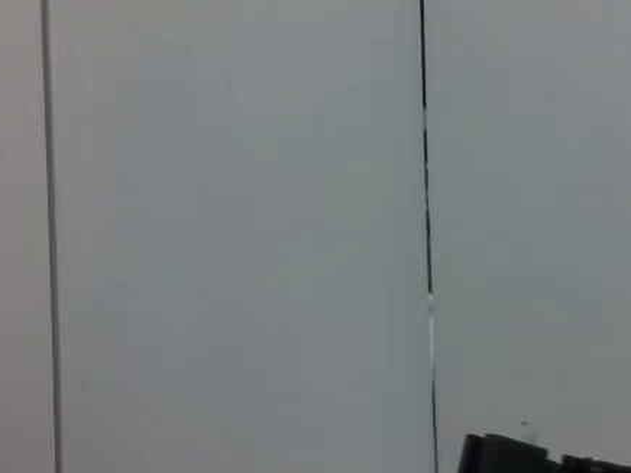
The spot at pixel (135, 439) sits 51.5 centimetres from the camera.
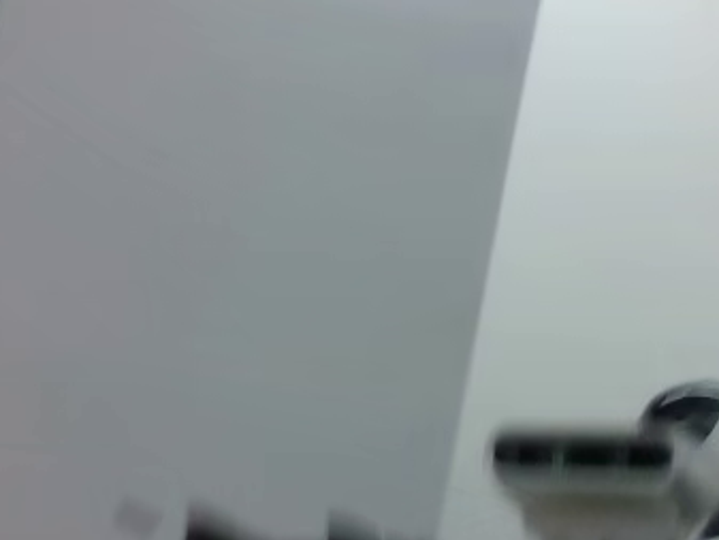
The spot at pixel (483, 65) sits 95.7 centimetres from the camera.
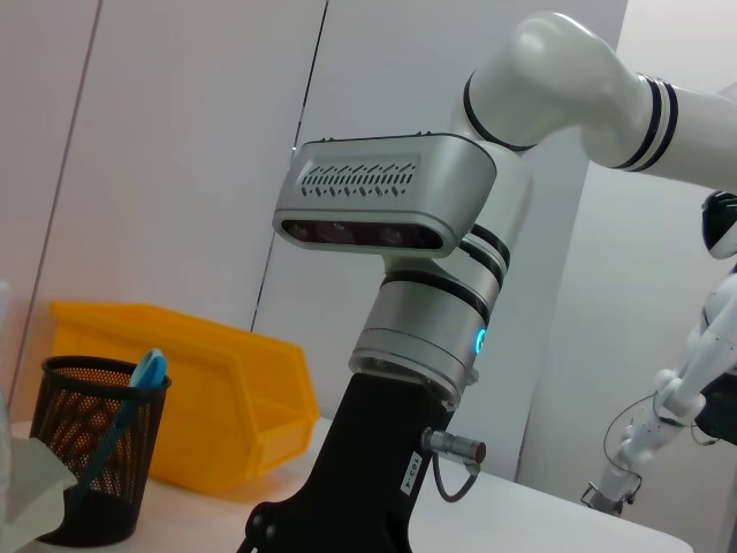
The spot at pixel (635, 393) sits 236.3 centimetres from the camera.
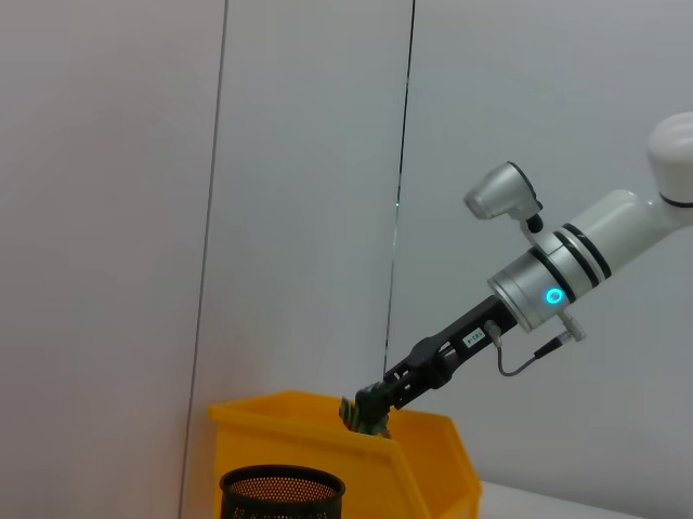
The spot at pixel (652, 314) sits 82.4 centimetres from the camera.
